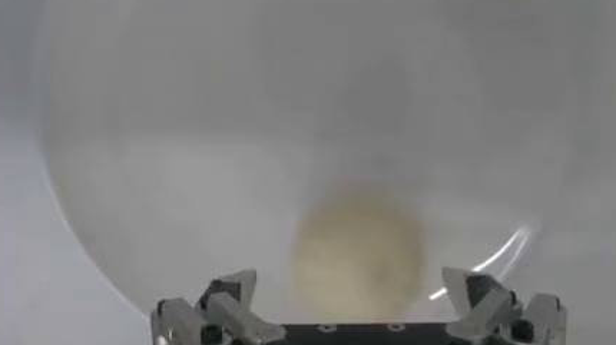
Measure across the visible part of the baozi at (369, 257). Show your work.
Real span ≈ 8.6 cm
Opposite edges: (292, 257), (423, 257)
Apparent span = 423 - 292 = 131 px
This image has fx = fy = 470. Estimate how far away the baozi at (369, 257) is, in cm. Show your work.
Depth = focal length × real span / apparent span = 470 × 8.6 / 131 = 30.9 cm
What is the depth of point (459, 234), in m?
0.311
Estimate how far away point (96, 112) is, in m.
0.272
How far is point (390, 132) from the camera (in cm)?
30.2
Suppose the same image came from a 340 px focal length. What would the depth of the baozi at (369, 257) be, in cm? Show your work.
Depth = focal length × real span / apparent span = 340 × 8.6 / 131 = 22.3 cm
